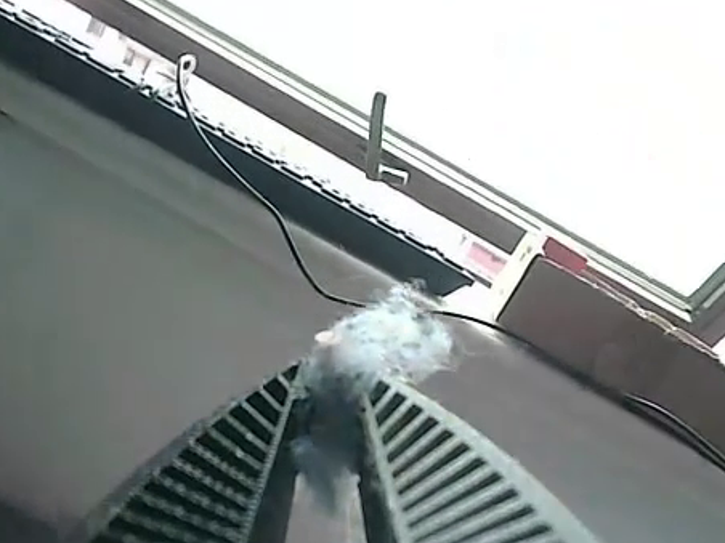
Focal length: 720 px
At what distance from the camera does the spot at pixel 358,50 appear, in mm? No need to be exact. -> 768 mm
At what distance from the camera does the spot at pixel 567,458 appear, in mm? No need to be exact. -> 473 mm
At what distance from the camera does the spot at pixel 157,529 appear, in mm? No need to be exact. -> 89 mm
